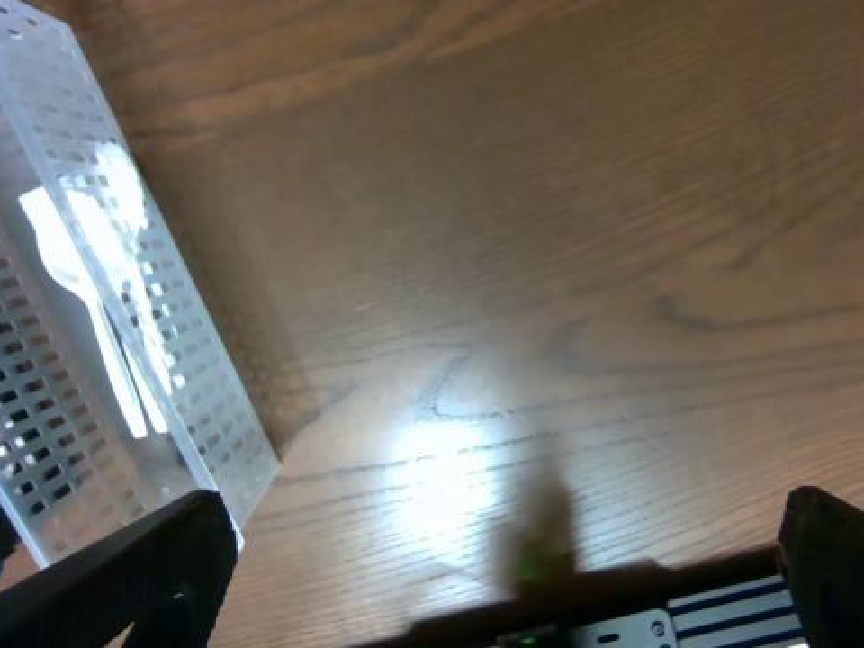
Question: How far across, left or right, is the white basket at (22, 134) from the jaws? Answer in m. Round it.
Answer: left 0.23 meters

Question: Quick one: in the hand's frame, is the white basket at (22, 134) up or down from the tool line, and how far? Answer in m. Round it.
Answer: up 0.04 meters

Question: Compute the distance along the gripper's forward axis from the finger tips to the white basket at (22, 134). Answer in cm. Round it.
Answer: 22 centimeters

